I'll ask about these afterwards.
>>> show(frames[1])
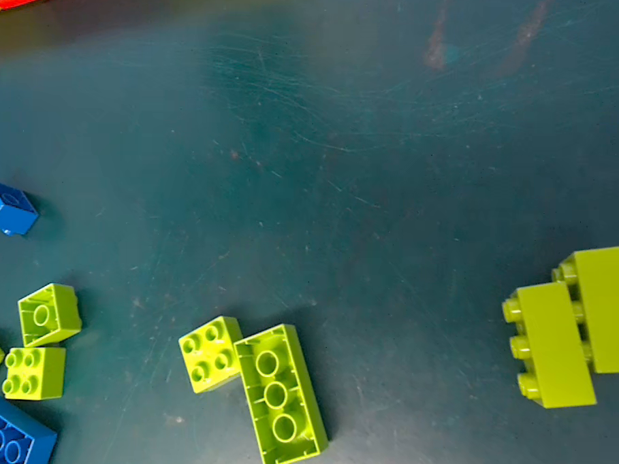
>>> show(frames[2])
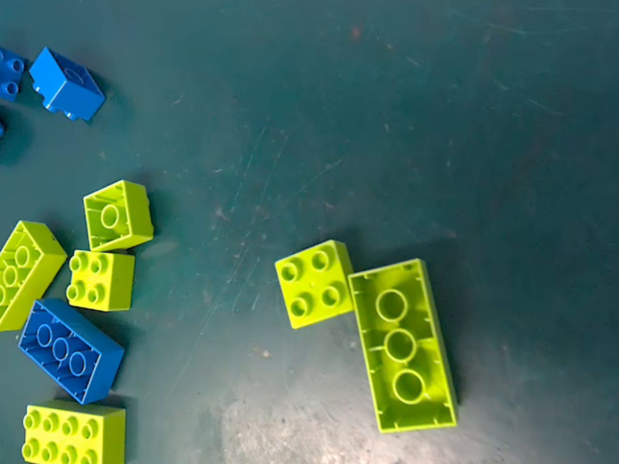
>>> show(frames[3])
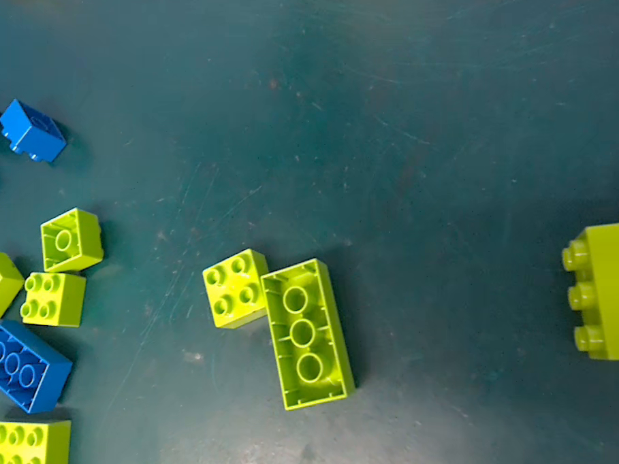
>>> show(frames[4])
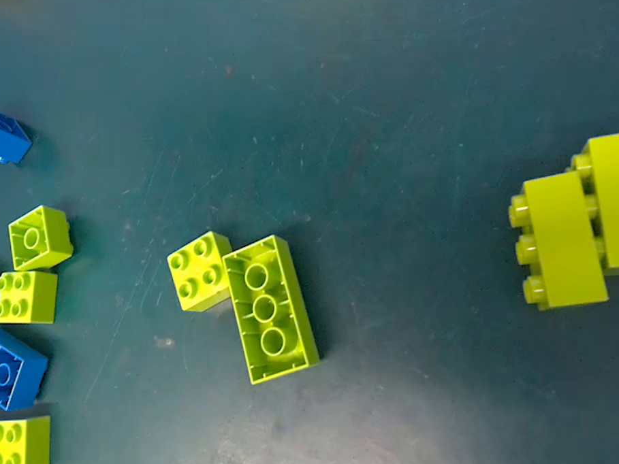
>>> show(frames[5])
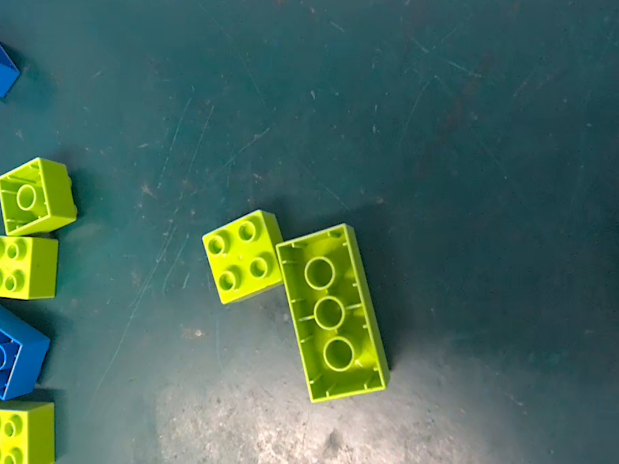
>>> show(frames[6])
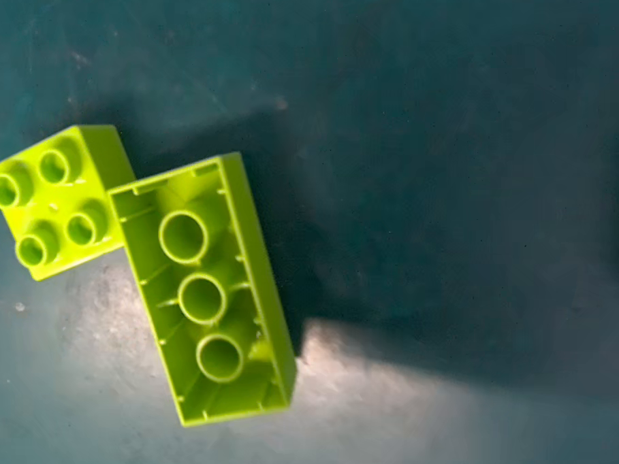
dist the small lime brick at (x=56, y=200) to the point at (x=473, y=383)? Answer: I get 12.7 centimeters.
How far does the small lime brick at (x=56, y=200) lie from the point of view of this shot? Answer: Estimated at 11.9 centimeters.
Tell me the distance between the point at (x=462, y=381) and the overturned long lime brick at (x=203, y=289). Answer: About 8.0 centimeters, straight-line.
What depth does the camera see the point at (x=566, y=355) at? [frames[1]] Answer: 20.0 centimeters from the camera.
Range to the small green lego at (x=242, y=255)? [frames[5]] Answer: Roughly 20.5 centimeters from the viewpoint.
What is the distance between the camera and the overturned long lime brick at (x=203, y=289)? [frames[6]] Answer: I'd estimate 12.2 centimeters.
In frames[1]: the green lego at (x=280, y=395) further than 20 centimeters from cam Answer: yes
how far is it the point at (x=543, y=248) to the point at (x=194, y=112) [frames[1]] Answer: Around 23.0 centimeters.
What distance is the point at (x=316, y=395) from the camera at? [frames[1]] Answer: The depth is 25.5 centimeters.
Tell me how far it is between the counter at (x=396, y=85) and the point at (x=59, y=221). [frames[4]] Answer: It's about 22.7 centimeters.
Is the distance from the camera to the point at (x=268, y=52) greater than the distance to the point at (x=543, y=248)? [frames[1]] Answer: yes
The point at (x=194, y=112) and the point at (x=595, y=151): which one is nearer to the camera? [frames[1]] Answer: That would be the point at (x=595, y=151).
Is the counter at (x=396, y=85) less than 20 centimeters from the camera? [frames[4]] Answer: no
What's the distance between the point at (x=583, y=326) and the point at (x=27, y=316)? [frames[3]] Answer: ~30.7 centimeters
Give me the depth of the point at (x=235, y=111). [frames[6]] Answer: Estimated at 12.9 centimeters.
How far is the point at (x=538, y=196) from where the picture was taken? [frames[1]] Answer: 24.8 centimeters from the camera.
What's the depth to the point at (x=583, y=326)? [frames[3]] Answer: The depth is 20.9 centimeters.
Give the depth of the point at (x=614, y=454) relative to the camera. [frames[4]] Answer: 19.3 centimeters.
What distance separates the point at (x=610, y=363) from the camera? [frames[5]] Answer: It's roughly 18.4 centimeters from the lens.
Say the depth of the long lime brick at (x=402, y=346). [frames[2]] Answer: 20.2 centimeters.
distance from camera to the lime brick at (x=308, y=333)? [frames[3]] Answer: 23.1 centimeters.
